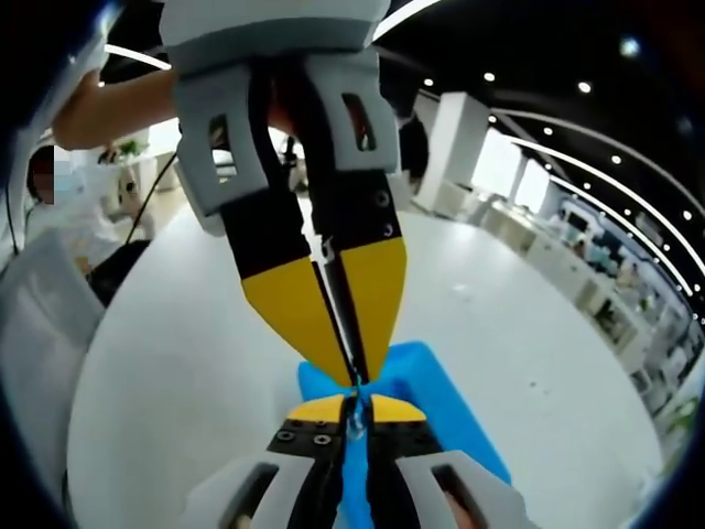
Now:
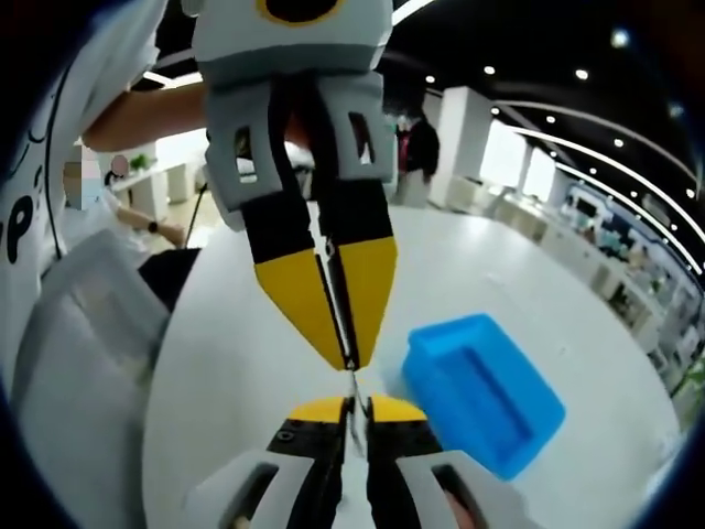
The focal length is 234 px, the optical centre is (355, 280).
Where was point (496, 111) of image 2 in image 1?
[493, 119]
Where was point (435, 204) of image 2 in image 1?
[422, 207]
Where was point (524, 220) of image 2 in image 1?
[512, 230]
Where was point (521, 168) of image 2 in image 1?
[514, 178]
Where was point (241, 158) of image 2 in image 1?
moved
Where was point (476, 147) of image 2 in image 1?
[469, 153]
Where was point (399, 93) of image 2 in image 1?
[391, 94]
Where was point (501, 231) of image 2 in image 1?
[480, 237]
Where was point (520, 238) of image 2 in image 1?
[501, 246]
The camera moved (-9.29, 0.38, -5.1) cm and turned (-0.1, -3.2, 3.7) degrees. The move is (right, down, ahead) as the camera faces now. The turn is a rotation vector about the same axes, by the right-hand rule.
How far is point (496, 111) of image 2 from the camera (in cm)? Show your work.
In image 1: (493, 119)
Lens distortion: too large to triangulate
Estimated depth ≈ 254.5 cm
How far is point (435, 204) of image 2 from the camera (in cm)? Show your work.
In image 1: (422, 207)
Lens distortion: small
Corrected for the turn = (422, 207) rotated by (0.1, 3.2, -3.7) degrees = (431, 201)
Shift in x = 431 − 435 = -4 px, too small to triangulate
Estimated depth ≈ 308.8 cm
